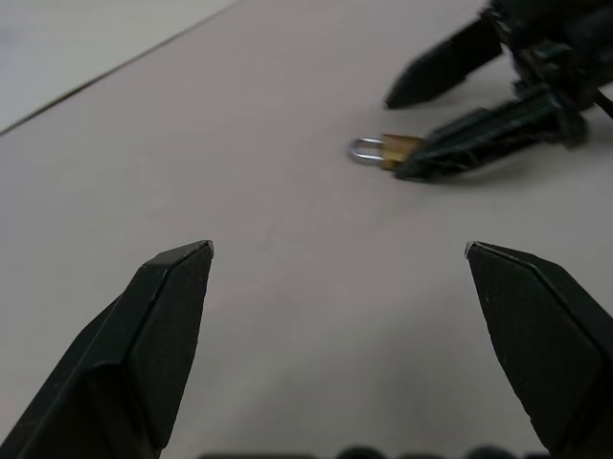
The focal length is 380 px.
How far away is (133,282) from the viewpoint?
0.07m

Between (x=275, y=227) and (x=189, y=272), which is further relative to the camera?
(x=275, y=227)

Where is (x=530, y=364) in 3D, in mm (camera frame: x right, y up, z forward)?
(45, -27, 74)

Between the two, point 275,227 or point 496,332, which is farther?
point 275,227

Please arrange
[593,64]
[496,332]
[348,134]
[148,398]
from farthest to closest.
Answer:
1. [348,134]
2. [593,64]
3. [496,332]
4. [148,398]

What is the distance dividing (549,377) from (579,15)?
0.565ft

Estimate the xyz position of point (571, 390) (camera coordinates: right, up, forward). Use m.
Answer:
(0.044, -0.027, 0.063)

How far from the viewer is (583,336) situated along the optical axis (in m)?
0.06

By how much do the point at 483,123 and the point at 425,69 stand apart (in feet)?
0.20

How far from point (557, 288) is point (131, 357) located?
2.97 inches

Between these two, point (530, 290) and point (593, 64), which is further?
point (593, 64)

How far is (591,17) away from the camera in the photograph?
0.530 ft

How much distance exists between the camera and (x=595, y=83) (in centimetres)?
16.6

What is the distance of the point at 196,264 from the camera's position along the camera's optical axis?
3.51 inches

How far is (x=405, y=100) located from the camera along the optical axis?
0.741 ft

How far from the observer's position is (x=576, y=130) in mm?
163

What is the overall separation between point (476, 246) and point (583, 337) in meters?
0.04

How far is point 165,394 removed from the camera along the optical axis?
68mm

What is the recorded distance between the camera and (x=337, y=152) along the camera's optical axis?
0.22 meters

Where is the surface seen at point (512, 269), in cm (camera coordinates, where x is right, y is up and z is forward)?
(4.5, -0.8, 8.2)

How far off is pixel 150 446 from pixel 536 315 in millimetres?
76

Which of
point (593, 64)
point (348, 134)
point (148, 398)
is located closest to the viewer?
point (148, 398)

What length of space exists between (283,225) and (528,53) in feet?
0.46
